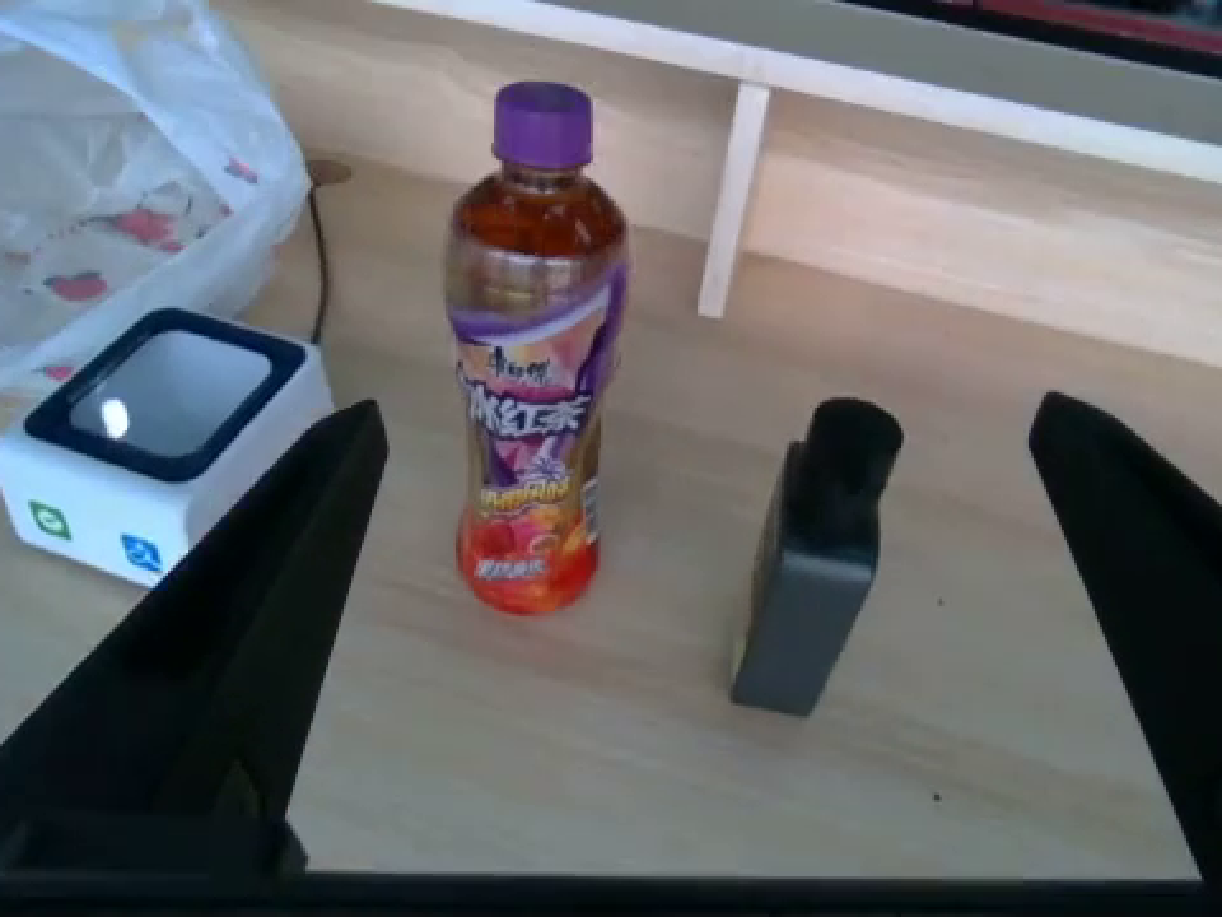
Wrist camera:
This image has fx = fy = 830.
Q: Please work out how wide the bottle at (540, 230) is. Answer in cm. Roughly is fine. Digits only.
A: 5
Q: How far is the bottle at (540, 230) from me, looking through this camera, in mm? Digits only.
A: 245
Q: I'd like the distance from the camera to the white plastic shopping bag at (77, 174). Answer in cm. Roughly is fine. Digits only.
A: 59
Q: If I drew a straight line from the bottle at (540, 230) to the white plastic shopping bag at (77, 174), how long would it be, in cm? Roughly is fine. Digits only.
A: 53
